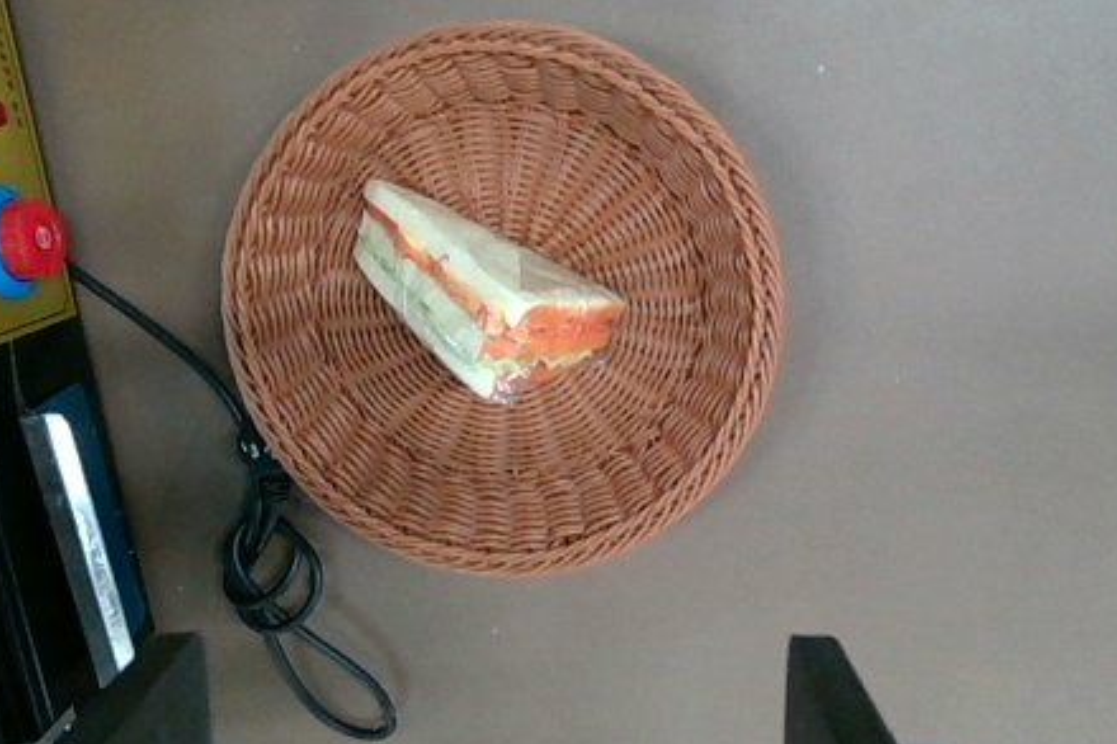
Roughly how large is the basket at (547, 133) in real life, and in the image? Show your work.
Physical size ≈ 29.1 cm
Edges: (224, 298), (780, 298)
Size in the image = 780 - 224 = 556 px
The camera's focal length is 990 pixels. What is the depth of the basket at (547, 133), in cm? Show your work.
Depth = focal length × physical size / size in the image = 990 × 29.1 / 556 = 51.8 cm
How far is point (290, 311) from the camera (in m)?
0.549
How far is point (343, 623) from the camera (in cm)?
62.0
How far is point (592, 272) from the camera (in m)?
0.546
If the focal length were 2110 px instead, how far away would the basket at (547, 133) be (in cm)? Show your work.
Depth = focal length × physical size / size in the image = 2110 × 29.1 / 556 = 110.4 cm
